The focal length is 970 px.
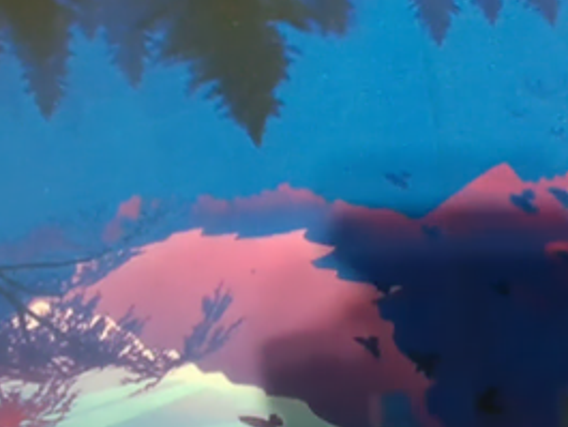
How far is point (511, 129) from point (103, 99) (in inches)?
6.90

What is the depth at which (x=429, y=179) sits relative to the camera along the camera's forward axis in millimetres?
418

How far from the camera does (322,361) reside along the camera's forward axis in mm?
432

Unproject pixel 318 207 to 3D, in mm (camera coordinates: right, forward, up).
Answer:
(15, 421, 3)

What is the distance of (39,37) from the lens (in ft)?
1.35

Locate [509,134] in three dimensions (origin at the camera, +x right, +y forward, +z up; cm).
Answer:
(9.7, 41.4, 3.4)

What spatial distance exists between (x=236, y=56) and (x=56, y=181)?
3.71 inches

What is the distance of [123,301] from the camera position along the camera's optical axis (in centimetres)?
43.0

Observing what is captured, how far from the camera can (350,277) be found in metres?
0.43

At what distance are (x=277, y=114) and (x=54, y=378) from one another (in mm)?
153

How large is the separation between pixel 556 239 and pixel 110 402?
21.0cm

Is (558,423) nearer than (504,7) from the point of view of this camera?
No

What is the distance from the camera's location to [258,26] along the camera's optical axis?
409 mm

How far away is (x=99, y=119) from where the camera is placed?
1.367 feet

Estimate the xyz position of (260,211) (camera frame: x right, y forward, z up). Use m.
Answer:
(-0.010, 0.422, 0.001)

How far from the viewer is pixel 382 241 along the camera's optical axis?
0.42 metres

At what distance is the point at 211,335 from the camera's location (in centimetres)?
43.1

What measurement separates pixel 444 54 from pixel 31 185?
186 millimetres

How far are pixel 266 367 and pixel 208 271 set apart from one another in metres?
0.05

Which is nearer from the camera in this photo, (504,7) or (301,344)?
(504,7)
